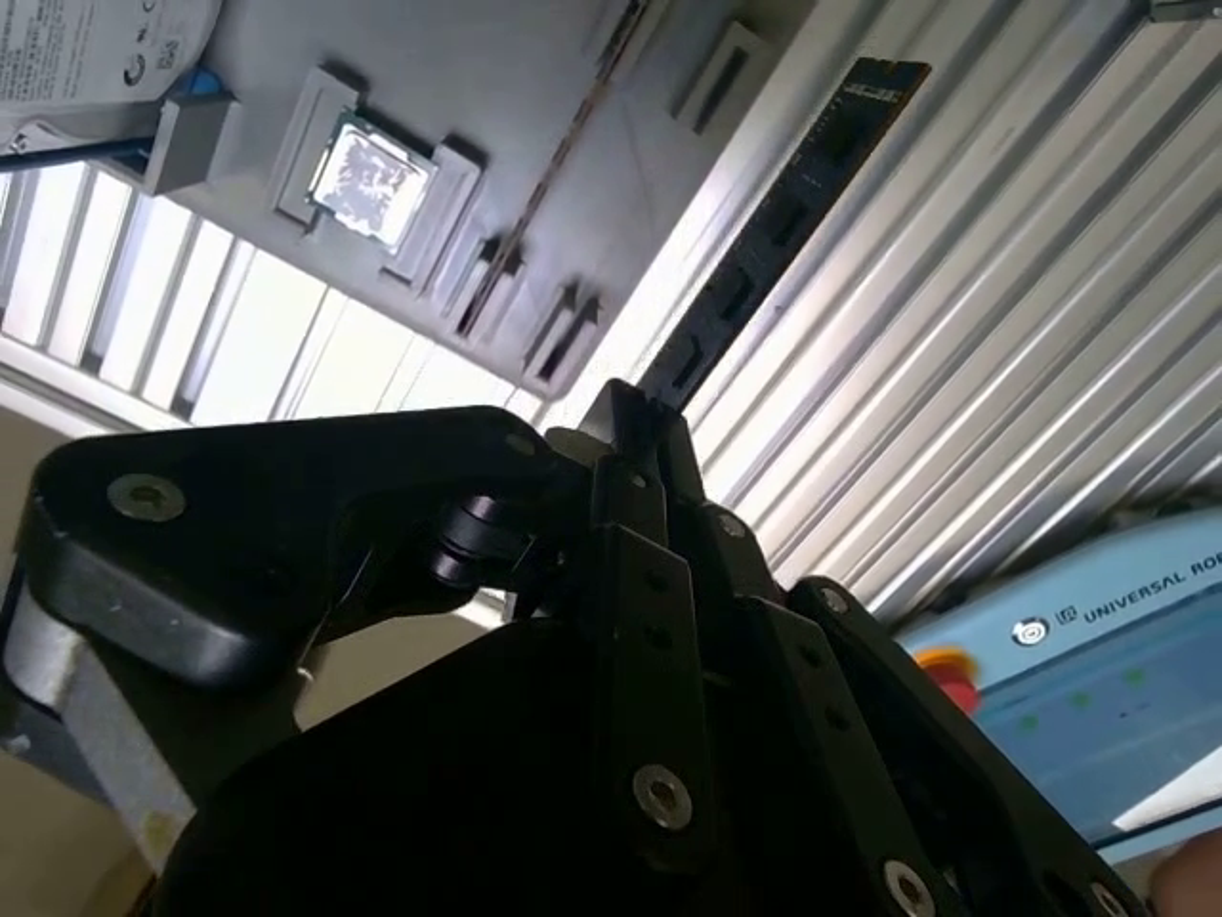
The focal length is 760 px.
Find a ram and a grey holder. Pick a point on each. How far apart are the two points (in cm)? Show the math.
Ram: at (783, 218), depth: about 13.5 cm
Grey holder: at (447, 197), depth: about 27.6 cm
Offset across the image: about 10.5 cm
Depth offset = 27.6 - 13.5 = 14.1 cm
Distance = sqrt(offset across the image^2 + depth offset^2) = sqrt(10.5^2 + 14.1^2) = 17.6 cm
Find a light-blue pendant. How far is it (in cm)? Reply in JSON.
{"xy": [1108, 652], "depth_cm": 36.2}
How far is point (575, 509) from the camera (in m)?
0.110
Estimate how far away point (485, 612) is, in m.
0.394
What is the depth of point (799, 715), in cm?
7.9
